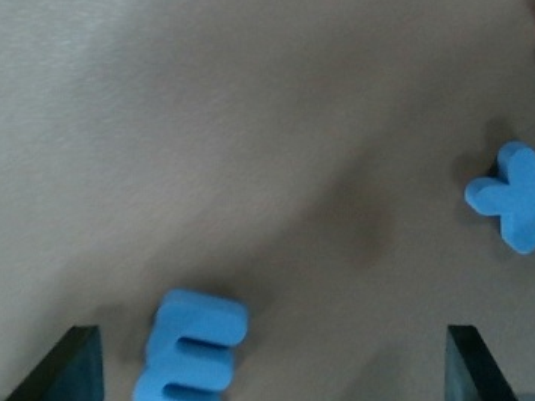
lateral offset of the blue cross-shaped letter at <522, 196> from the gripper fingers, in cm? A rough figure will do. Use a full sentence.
Laterally, the blue cross-shaped letter at <522, 196> lies away from the gripper tips by 7 centimeters to the right.
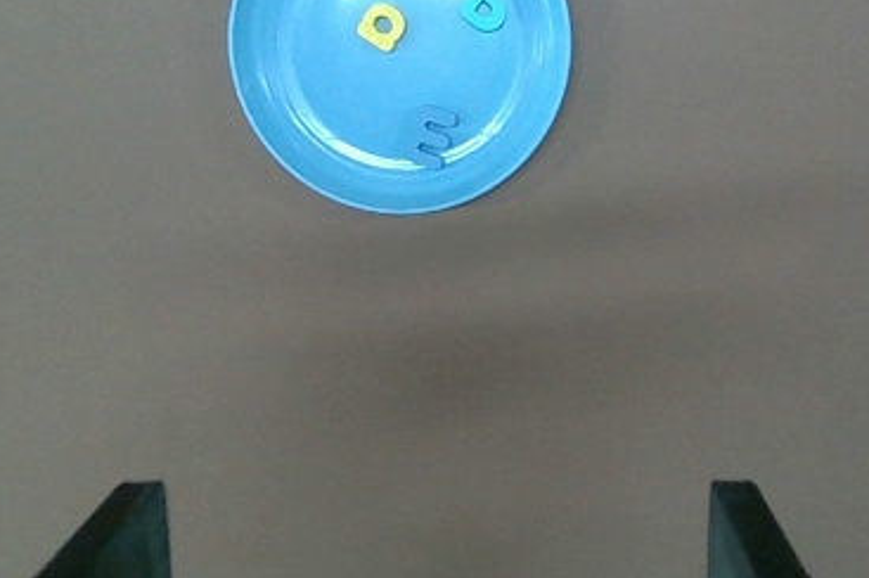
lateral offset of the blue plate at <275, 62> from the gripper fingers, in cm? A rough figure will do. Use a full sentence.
Laterally, the blue plate at <275, 62> lies away from the gripper tips by 12 centimeters to the left.
